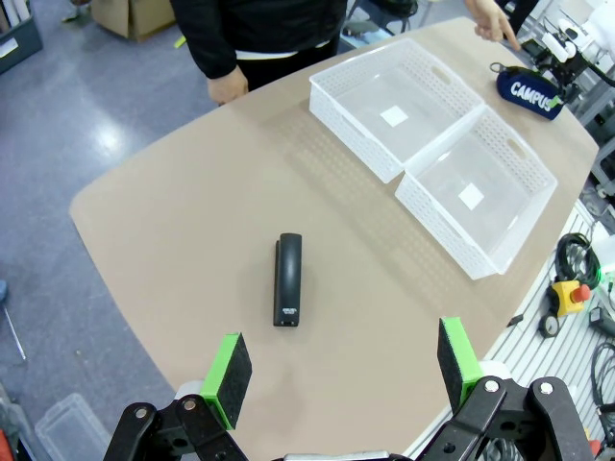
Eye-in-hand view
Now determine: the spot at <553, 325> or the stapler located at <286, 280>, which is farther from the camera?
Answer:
The spot at <553, 325>
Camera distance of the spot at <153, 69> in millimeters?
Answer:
1753 millimeters
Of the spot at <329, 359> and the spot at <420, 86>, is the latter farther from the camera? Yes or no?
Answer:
Yes
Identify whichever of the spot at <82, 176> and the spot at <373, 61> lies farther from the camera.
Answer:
The spot at <82, 176>
